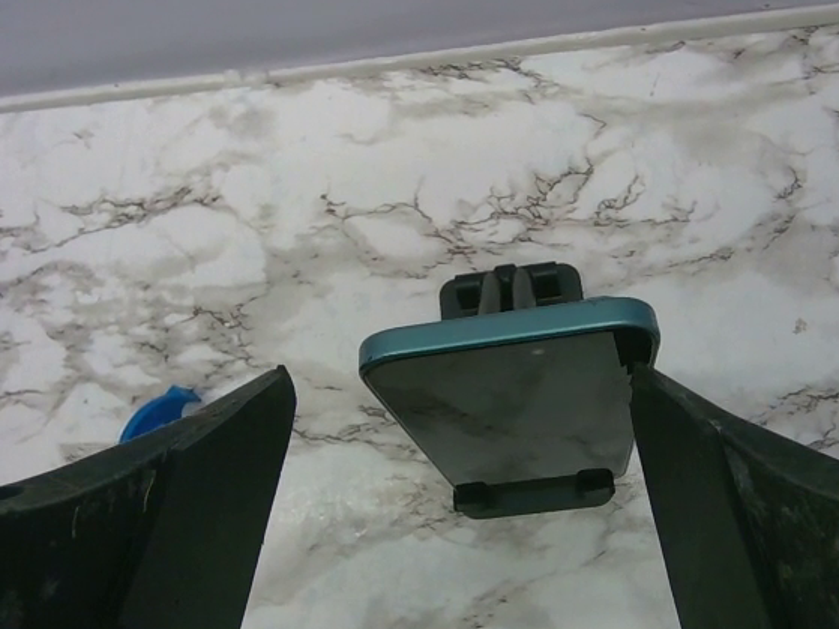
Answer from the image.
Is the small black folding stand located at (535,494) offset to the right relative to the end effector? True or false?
true

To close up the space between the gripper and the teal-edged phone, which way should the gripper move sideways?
right

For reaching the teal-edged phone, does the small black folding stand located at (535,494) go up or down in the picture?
up

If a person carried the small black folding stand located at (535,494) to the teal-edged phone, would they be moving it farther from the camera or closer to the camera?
closer

